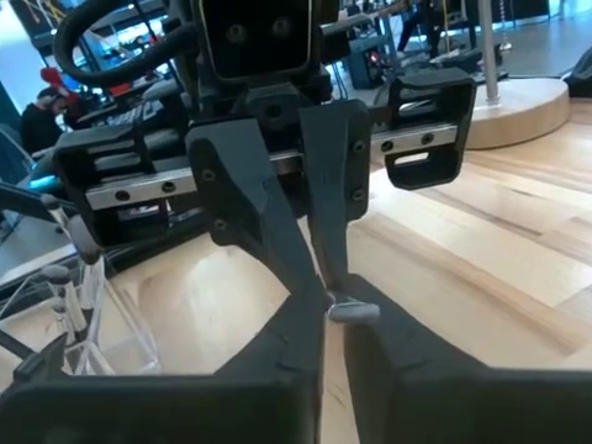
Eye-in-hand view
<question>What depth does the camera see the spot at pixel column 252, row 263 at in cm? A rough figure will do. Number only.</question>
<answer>36</answer>
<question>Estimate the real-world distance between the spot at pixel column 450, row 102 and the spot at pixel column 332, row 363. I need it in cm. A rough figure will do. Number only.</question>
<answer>15</answer>
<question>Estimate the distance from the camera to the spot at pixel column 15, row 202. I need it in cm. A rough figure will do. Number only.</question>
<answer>38</answer>
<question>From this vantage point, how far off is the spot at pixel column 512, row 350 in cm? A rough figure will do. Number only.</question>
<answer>20</answer>
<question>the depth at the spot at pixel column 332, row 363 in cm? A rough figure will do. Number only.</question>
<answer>23</answer>
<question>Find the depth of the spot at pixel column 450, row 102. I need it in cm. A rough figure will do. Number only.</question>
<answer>17</answer>
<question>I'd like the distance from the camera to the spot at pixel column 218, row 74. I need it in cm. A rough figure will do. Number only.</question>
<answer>17</answer>
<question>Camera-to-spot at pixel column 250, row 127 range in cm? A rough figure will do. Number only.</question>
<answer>15</answer>
